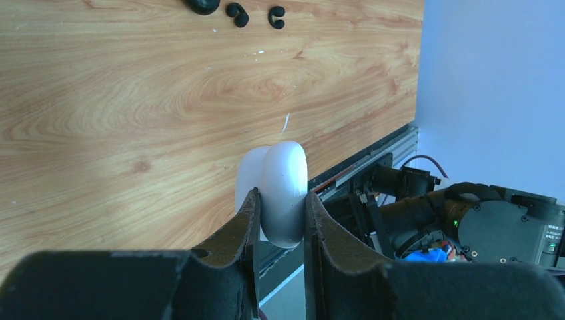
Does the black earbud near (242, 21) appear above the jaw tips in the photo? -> Yes.
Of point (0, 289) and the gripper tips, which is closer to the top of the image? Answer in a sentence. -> The gripper tips are closer to the top edge than point (0, 289).
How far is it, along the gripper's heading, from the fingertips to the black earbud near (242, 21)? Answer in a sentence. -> Only counting the approach direction, the black earbud near (242, 21) is forward of the fingertip plane by 24cm.
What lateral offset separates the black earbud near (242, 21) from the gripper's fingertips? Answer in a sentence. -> The side-to-side move that centers the gripper on the black earbud near (242, 21) is 5cm left.
